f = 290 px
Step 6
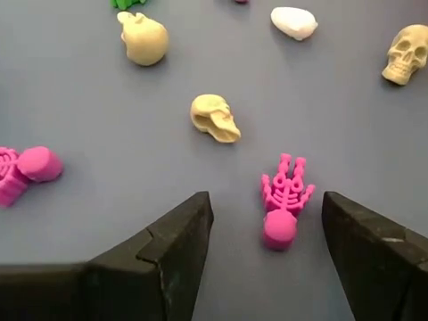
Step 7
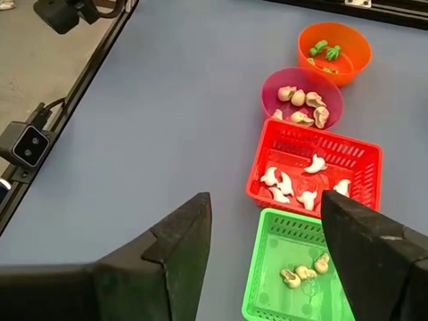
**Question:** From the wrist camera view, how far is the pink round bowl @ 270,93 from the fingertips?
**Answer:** roughly 354 millimetres

